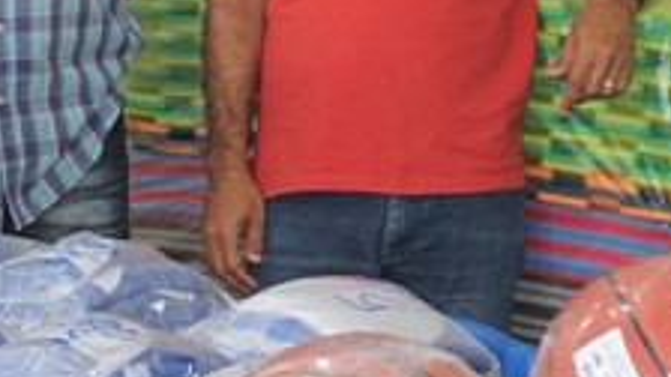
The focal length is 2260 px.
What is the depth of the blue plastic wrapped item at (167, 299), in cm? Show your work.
Endpoints: (124, 274), (224, 311)
Physical span: about 11.8 cm
Span in pixels = sqrt((224 - 124)^2 + (311 - 274)^2) = 107 px
Distance = focal length * physical span / span in pixels = 2260 * 11.8 / 107 = 249.2 cm
